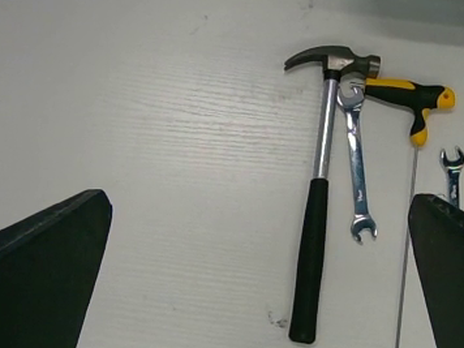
If the hammer at <316, 202> and the small wrench at <452, 174> traded places, would the small wrench at <452, 174> then be on the left or right of the hammer at <316, 202> in the photo? Answer: left
If the wrist camera rolled 180 degrees about its lens axis, on which side of the hammer at <316, 202> would the small wrench at <452, 174> appear, left or right? Answer: left
